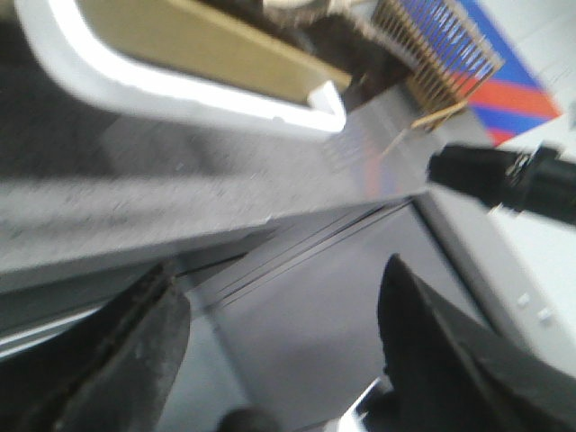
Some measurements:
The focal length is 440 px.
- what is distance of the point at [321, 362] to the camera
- 1020 millimeters
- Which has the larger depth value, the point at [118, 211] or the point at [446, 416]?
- the point at [118, 211]
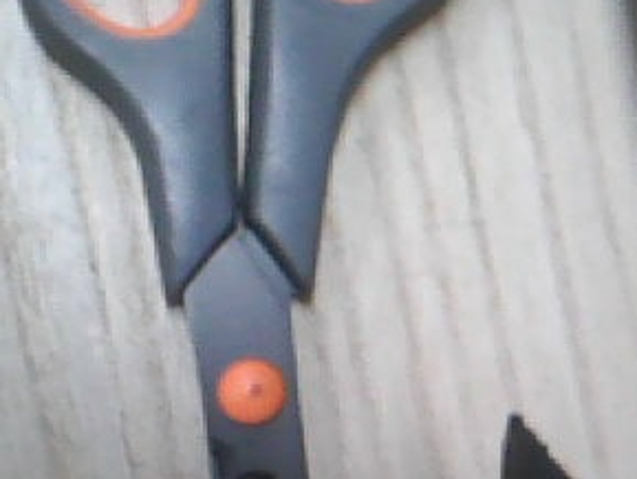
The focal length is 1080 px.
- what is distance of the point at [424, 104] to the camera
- 184 millimeters
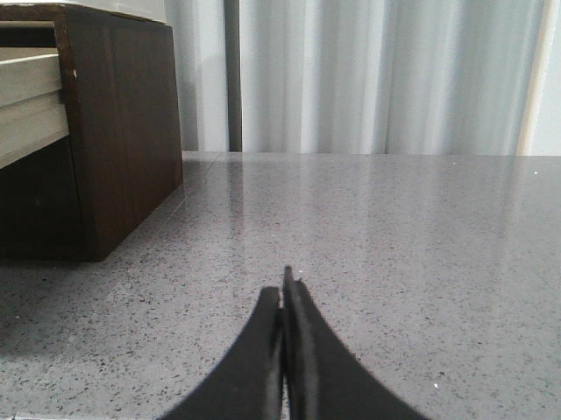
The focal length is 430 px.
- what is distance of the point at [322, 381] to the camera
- 71 millimeters
